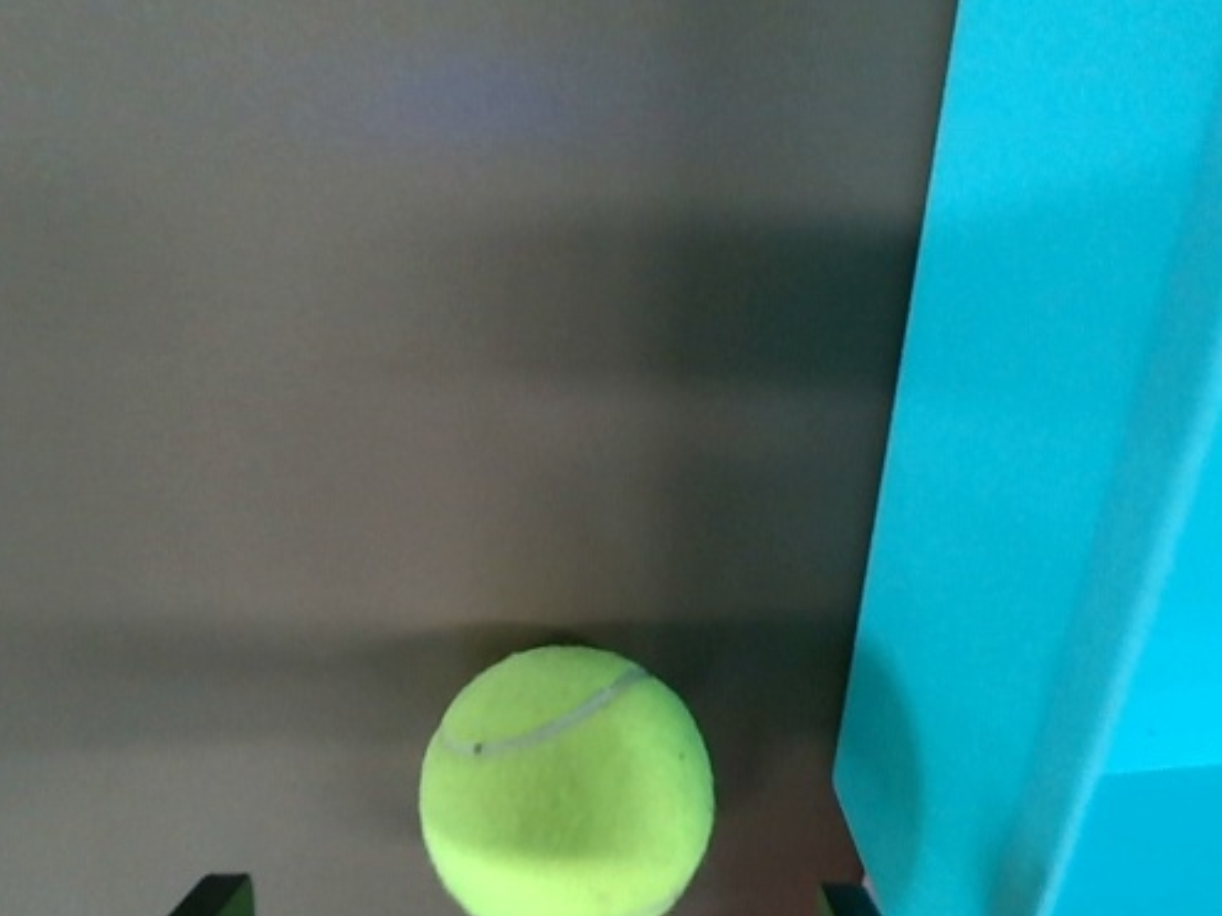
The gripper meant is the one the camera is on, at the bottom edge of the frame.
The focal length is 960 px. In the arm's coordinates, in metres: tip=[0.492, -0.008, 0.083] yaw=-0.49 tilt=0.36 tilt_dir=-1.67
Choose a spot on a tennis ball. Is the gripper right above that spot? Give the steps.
Tennis ball: pixel (564, 783)
Spot straight below the gripper: (524, 760)
Gap right in the image ≈ 0.007 m
Gap up in the image ≈ -0.003 m
Image right, in the arm's axes = (cos(yaw), sin(yaw)) = (cos(-0.49), sin(-0.49)) = (0.882, -0.471)
Image up, in the arm's axes = (-sin(yaw), cos(yaw)) = (0.471, 0.882)
Move = gap right × image right + gap up × image up = 0.007 × (0.882, -0.471) + (-0.003) × (0.471, 0.882) = (0.005, -0.006) m
Goal = tip + move = (0.492, -0.008) + (0.005, -0.006) = (0.497, -0.014) m
Distance to move = √(0.005² + (-0.006)²) = 0.008 m
Lined up (within 0.02 m)? 0.008 < 0.02, so yes
